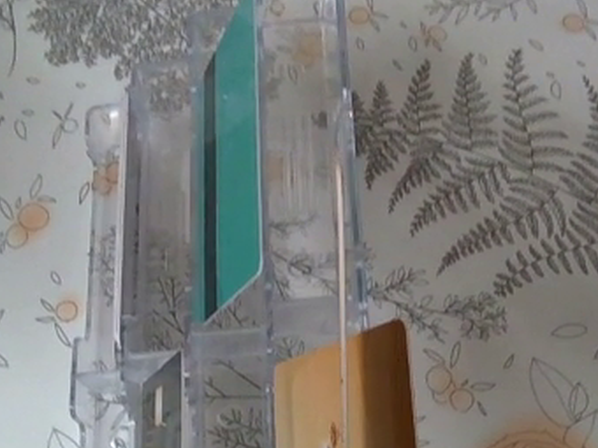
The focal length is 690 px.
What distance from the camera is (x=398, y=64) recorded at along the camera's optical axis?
288 millimetres

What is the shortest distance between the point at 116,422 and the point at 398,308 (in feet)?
0.358

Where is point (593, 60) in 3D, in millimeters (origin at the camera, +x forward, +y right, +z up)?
(278, 120, 66)

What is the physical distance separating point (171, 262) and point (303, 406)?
0.384 ft

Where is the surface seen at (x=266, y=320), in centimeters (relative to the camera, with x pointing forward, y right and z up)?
(17.2, -0.8, -2.4)

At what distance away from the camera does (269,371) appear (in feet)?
0.563

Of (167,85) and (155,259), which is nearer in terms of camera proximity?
(155,259)

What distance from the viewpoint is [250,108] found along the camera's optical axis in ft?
0.612

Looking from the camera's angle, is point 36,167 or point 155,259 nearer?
point 155,259

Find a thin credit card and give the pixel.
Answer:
[342, 394]

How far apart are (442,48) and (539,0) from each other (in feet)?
0.154

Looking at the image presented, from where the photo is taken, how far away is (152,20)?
31.0 centimetres

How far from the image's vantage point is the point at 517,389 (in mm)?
232

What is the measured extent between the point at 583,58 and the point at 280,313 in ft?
0.606

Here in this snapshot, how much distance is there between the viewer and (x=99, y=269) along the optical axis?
10.53 inches

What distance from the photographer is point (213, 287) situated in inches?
7.65

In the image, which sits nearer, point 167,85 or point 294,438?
point 294,438

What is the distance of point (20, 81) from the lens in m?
0.305
